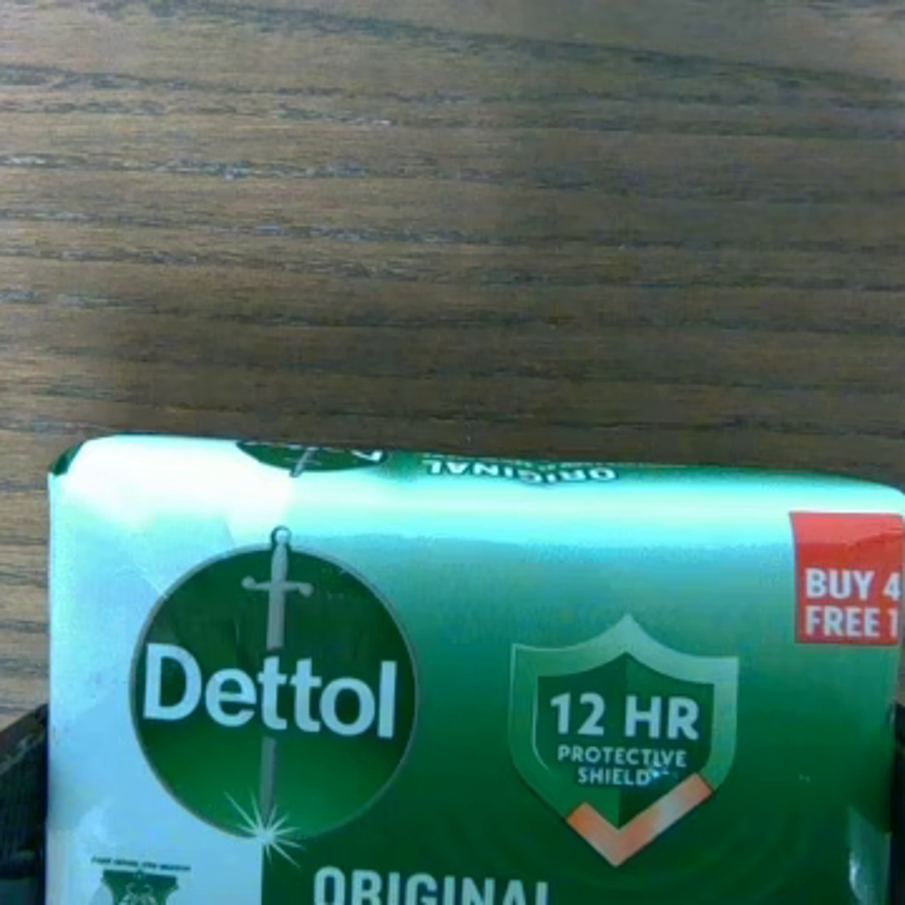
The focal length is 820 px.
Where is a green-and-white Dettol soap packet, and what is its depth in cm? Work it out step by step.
Location: (451, 680)
Edge pixels: (52, 670), (897, 676)
Span in pixels = sqrt((897 - 52)^2 + (676 - 670)^2) = 845 px
True span ≈ 8.1 cm
Depth = focal length * true span / span in pixels = 820 * 8.1 / 845 = 7.9 cm
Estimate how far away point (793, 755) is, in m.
0.077
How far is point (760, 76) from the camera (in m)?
0.105
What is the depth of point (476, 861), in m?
0.076
